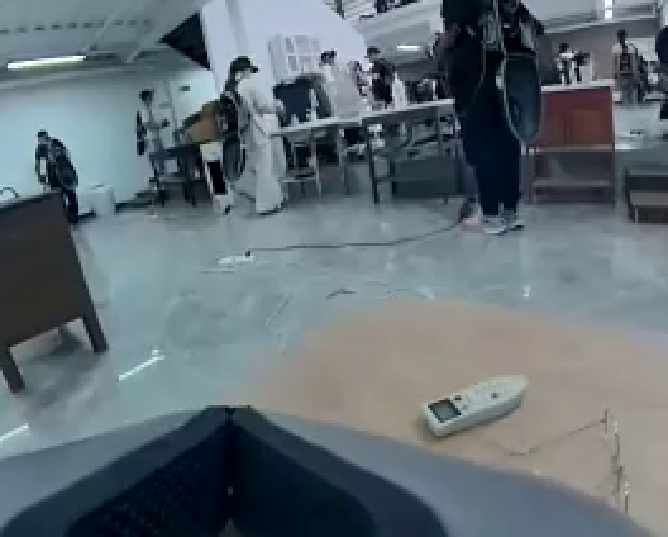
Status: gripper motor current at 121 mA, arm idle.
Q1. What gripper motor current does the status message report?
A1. The reported gripper motor current is 121 mA.

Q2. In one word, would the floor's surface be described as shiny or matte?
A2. Shiny

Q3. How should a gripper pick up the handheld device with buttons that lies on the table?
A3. Grip gently across its narrow sides.

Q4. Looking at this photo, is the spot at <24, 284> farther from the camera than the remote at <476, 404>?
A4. Yep

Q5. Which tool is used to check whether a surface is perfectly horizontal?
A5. A spirit level.

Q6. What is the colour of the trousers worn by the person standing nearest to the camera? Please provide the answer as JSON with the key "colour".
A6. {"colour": "black"}

